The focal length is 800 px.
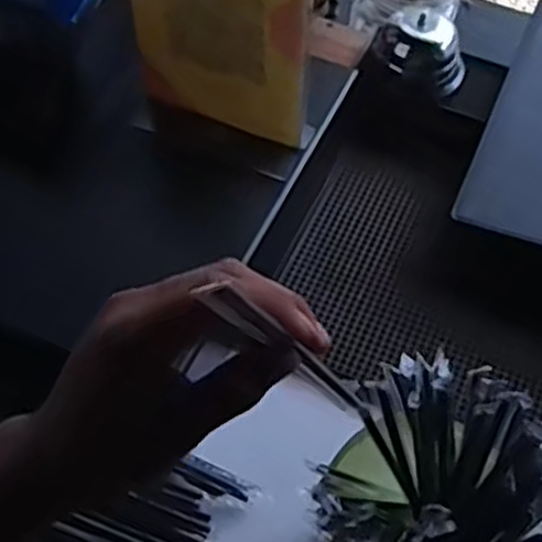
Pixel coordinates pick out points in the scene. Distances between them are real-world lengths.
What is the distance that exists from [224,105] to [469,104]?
238 mm

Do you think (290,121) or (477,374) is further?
(290,121)

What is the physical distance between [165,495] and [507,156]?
416 mm

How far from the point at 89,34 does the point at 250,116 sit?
14.8cm

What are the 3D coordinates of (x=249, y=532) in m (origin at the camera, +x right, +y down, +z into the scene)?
(-0.015, 0.192, 0.576)

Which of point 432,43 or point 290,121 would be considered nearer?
point 290,121

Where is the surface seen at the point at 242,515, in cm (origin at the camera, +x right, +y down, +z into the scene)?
(-2.1, 18.2, 58.4)

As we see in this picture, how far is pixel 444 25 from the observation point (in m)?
0.765

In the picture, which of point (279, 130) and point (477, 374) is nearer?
point (477, 374)

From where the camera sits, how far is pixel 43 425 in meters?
0.334

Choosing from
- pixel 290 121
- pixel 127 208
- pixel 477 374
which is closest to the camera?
pixel 477 374

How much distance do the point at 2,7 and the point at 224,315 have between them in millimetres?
467

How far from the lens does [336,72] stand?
73.9cm

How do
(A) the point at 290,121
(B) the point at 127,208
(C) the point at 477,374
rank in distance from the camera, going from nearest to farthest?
(C) the point at 477,374 → (A) the point at 290,121 → (B) the point at 127,208

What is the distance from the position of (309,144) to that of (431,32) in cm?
18.3

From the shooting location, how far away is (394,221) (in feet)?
2.467

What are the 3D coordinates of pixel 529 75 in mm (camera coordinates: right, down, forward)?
(249, -187, 769)

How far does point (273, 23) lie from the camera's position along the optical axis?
59.3 centimetres

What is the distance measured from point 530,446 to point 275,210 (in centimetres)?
30.6

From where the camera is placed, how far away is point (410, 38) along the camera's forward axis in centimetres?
76.1

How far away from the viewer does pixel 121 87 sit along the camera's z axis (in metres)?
0.712

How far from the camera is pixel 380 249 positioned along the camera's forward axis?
75.4 cm

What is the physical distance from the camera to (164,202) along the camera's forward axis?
752mm
